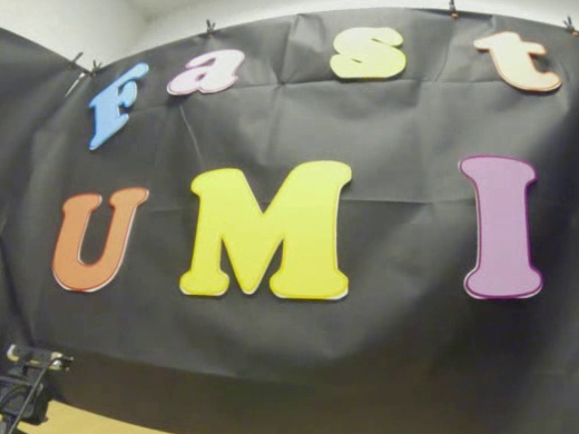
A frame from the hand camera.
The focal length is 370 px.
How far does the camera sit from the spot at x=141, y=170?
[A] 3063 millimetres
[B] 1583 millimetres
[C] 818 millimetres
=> [C] 818 millimetres
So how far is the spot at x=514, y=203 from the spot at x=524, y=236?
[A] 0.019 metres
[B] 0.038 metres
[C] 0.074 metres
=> [C] 0.074 metres
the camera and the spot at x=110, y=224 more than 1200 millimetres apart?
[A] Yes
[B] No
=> [B] No
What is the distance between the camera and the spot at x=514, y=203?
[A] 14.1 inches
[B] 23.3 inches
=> [B] 23.3 inches
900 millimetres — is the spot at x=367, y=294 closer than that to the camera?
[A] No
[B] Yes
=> [B] Yes
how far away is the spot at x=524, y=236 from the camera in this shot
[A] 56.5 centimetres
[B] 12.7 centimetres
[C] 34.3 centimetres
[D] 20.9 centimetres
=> [A] 56.5 centimetres
